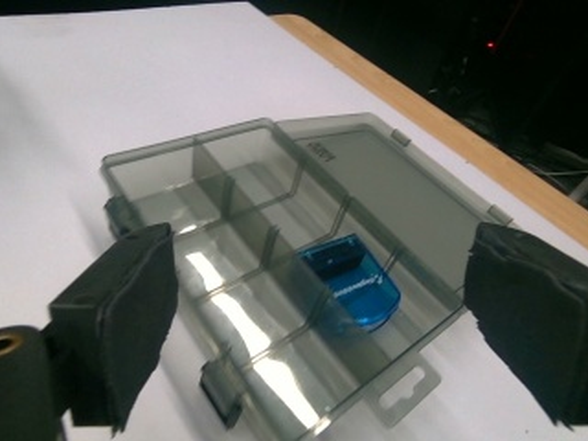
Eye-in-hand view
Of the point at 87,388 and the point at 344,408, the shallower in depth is the point at 87,388.
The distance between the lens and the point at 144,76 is 0.39 metres.
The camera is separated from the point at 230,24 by 0.52 metres.
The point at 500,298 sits 0.08 metres from the camera.
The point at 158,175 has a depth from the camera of 0.28 metres.
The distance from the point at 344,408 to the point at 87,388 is 0.14 metres.
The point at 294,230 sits 0.29 metres from the camera.
